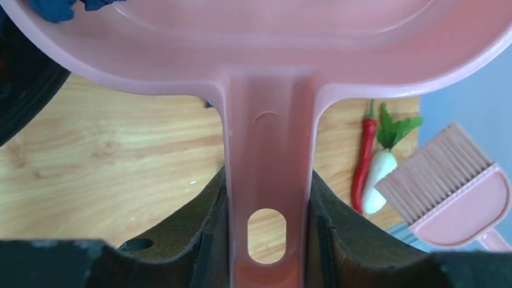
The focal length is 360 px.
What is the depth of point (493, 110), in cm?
78.7
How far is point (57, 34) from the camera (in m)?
0.093
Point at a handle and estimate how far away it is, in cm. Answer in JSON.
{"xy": [269, 108], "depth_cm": 10.0}
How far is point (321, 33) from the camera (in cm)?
11.4
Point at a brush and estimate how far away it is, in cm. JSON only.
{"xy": [446, 188], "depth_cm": 40.4}
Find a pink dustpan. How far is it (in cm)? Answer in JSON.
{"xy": [300, 16], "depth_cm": 11.2}
